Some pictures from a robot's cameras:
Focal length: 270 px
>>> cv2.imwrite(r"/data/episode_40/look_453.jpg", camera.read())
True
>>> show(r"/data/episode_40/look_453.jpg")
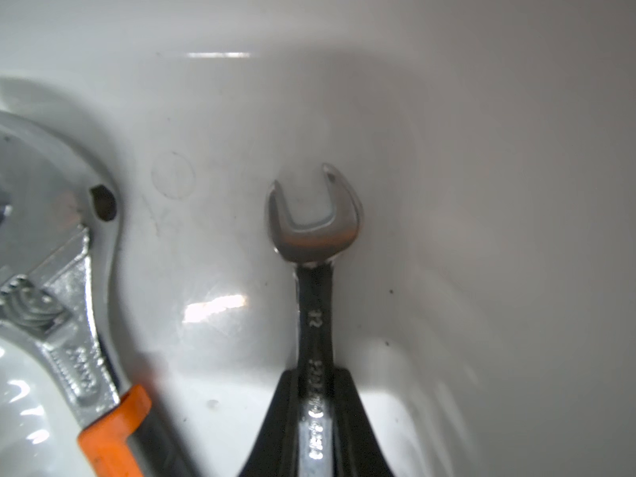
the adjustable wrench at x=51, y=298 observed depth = 6.5 centimeters
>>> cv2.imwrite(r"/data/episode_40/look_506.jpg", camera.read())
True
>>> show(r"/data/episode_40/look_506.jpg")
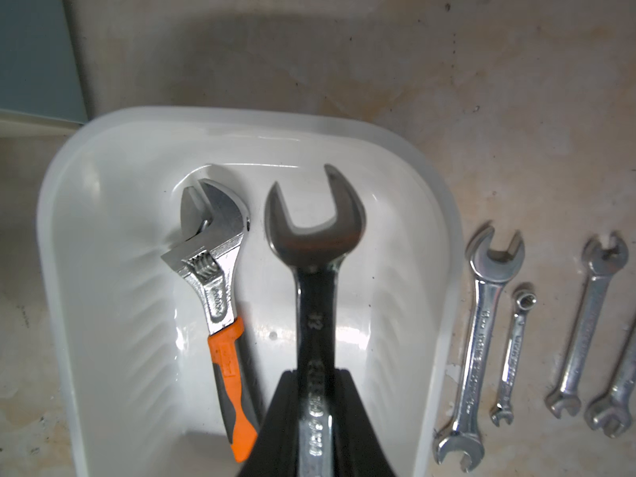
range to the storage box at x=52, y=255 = 9.6 centimeters
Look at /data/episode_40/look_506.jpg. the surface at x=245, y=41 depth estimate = 14.1 centimeters
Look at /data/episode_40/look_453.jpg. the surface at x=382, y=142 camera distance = 6.3 centimeters
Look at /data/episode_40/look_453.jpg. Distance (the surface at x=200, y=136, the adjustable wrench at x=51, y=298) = 5.6 centimeters
